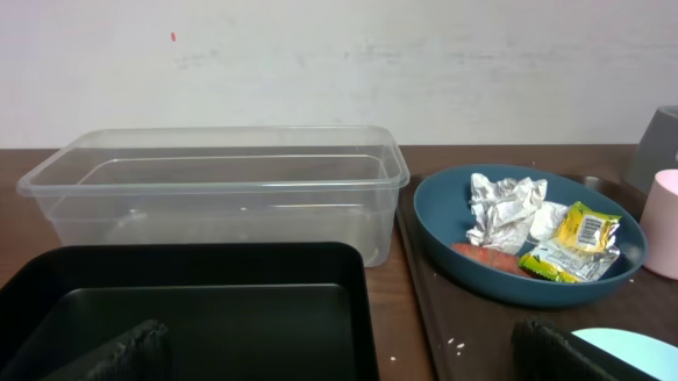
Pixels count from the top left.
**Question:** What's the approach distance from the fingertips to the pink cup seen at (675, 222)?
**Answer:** About 20.9 centimeters.

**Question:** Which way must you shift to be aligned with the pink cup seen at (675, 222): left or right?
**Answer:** Right.

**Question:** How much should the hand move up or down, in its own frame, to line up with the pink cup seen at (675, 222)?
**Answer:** Down: 8.1 centimeters.

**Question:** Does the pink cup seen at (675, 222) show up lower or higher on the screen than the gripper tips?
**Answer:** Higher.

